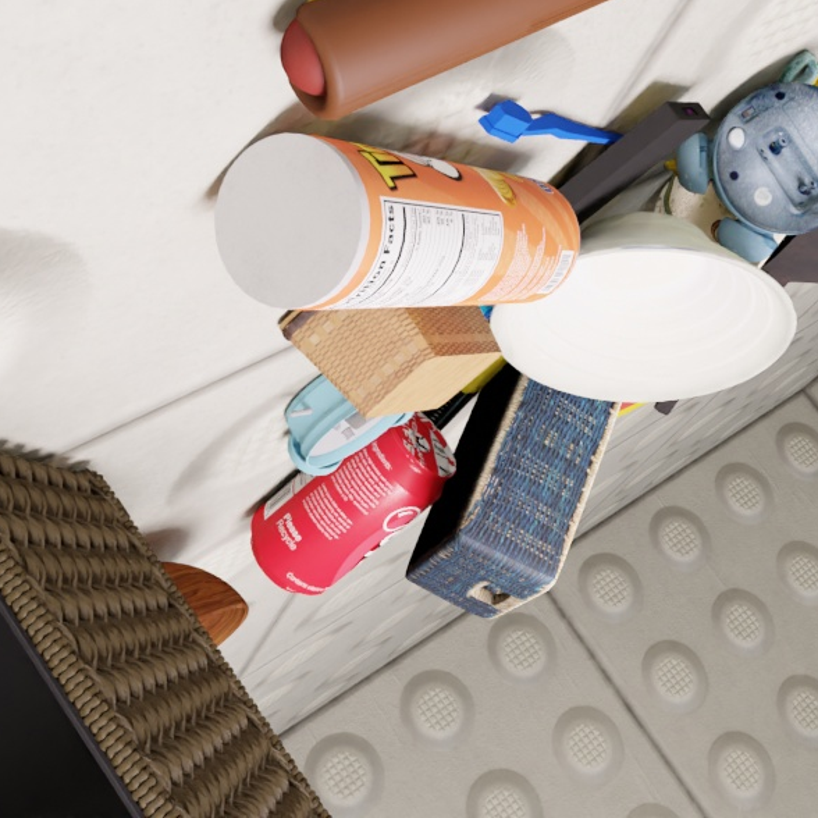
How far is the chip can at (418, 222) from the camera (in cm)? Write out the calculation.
Edges: (213, 224), (579, 224)
Real size across the line of sight ~ 15.4 cm
Apparent size = 579 - 213 = 366 px
Focal length ~ 1280 px
Distance = focal length * real size / apparent size = 1280 * 15.4 / 366 = 53.9 cm
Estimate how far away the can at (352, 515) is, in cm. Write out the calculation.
Edges: (263, 572), (440, 429)
Real size across the line of sight ~ 15.5 cm
Apparent size = sqrt((440 - 263)**2 + (572 - 429)**2) = 228 px
Distance = focal length * real size / apparent size = 1280 * 15.5 / 228 = 87.0 cm
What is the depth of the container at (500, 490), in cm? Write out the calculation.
Edges: (556, 390), (469, 613)
Real size across the line of sight ~ 16.4 cm
Apparent size = sqrt((556 - 469)**2 + (613 - 390)**2) = 239 px
Distance = focal length * real size / apparent size = 1280 * 16.4 / 239 = 87.8 cm
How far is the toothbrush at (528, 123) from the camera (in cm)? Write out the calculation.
Edges: (488, 108), (609, 144)
Real size across the line of sight ~ 6.1 cm
Apparent size = sqrt((609 - 488)**2 + (144 - 108)**2) = 126 px
Distance = focal length * real size / apparent size = 1280 * 6.1 / 126 = 62.0 cm
